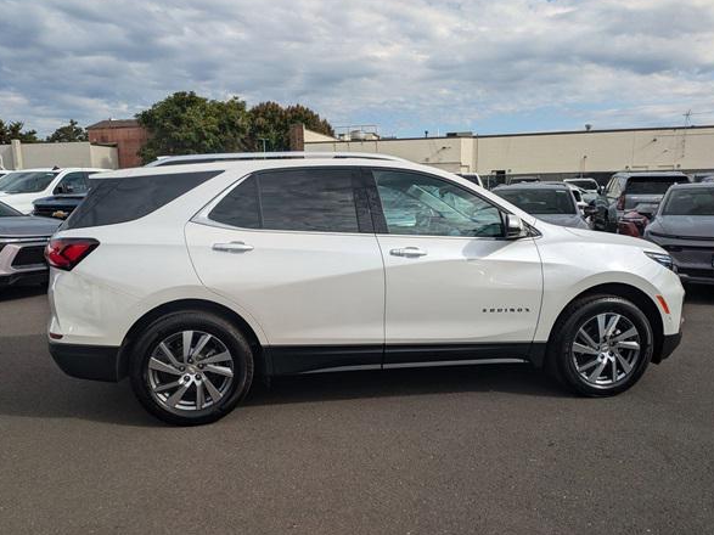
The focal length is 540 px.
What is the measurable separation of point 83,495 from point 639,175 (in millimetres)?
14361

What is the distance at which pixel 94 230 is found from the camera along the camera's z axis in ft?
12.2

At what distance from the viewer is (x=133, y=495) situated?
296 centimetres

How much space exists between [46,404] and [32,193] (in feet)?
36.8

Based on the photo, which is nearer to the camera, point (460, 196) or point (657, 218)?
point (460, 196)

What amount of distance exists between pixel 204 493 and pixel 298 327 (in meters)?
1.25

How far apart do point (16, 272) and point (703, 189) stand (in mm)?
10318

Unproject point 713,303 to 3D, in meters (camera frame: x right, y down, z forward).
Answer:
(4.86, 0.49, 7.38)

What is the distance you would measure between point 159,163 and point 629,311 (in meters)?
3.80

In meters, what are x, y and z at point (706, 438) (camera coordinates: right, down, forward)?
(2.26, 1.10, 3.49)

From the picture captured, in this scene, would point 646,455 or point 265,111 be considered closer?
point 646,455

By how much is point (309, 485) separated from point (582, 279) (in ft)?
8.08

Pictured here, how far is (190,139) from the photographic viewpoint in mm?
43558

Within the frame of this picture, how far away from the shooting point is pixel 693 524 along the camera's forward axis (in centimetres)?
264

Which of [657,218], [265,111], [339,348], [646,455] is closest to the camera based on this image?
[646,455]

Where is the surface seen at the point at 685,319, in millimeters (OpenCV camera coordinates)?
(3949, 621, 6508)

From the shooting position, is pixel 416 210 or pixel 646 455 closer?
pixel 646 455

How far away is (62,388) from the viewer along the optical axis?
14.8 feet

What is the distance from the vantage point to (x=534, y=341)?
4104mm

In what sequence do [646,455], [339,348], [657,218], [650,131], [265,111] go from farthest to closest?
[265,111] → [650,131] → [657,218] → [339,348] → [646,455]

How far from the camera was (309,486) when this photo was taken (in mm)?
3010

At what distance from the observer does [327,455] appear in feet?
11.0

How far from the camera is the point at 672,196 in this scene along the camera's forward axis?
28.4ft
